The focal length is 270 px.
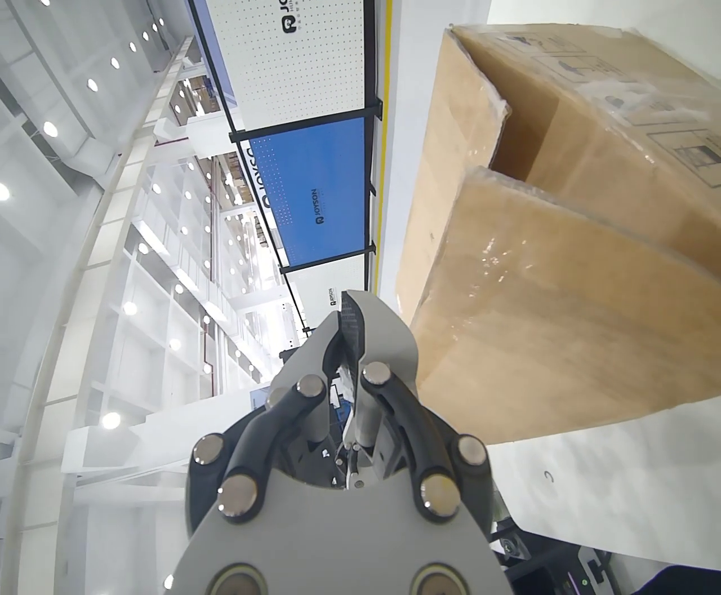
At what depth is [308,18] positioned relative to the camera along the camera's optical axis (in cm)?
154.3

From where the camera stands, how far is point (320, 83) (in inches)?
73.03

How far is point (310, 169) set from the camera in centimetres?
224.3

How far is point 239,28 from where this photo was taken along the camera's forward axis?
4.884 feet

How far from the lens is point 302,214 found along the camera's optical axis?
252.2cm

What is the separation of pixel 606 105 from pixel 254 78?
2279 mm

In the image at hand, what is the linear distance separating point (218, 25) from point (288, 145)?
2.610 ft

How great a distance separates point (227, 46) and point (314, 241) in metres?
1.627

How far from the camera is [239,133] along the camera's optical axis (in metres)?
1.927

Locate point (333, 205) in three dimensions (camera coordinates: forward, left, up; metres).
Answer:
(2.538, 0.190, 0.899)

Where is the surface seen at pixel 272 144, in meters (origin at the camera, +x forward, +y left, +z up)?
(2.027, 0.614, 1.204)

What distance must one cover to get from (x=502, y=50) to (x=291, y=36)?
7.133 ft

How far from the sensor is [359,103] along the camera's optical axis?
203.7cm

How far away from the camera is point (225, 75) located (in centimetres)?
166.2

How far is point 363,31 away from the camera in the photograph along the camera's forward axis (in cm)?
166.9

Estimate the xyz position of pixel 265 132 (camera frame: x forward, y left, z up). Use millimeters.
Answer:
(1952, 648, 1254)
